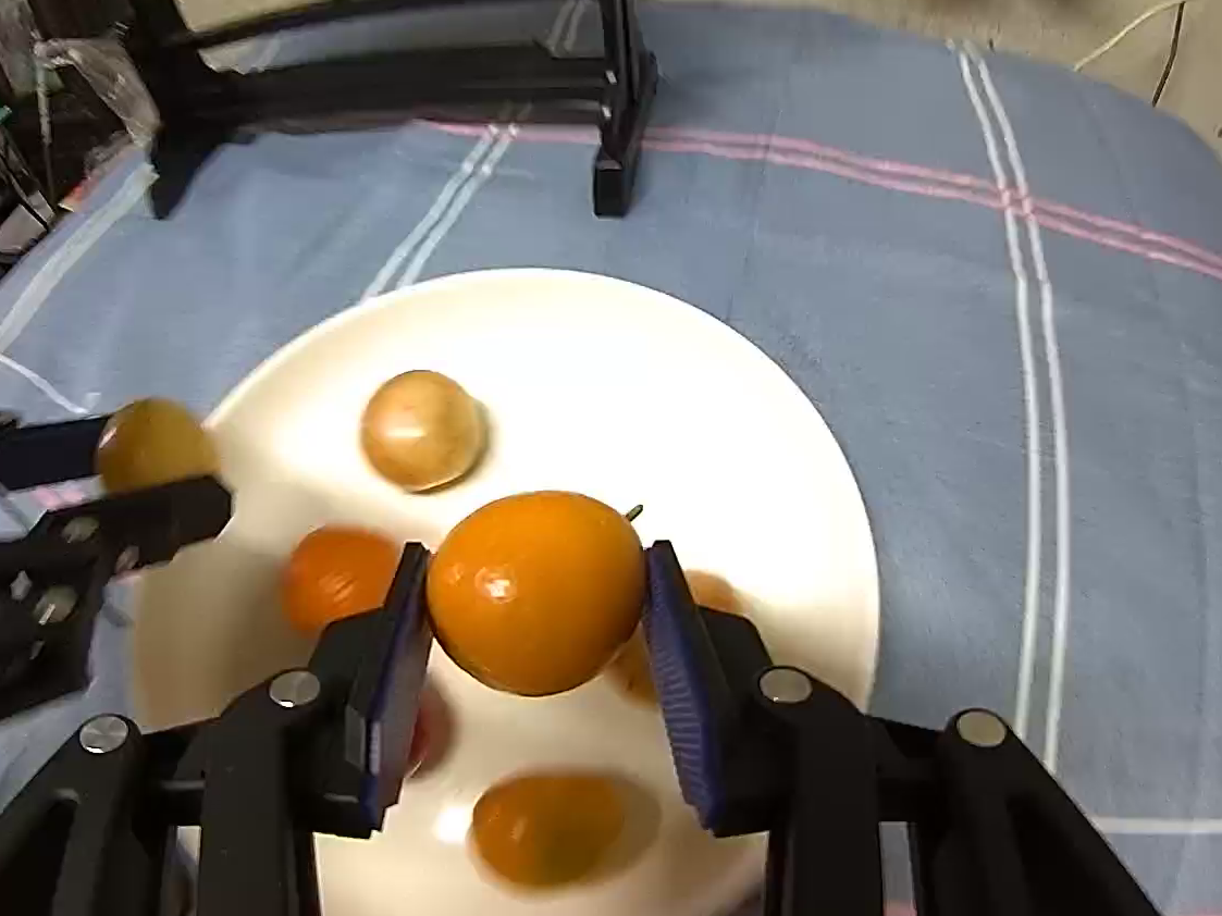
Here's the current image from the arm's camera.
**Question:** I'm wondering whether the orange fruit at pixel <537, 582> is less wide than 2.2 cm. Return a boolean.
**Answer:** False

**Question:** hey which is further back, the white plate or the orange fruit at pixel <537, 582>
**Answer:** The white plate

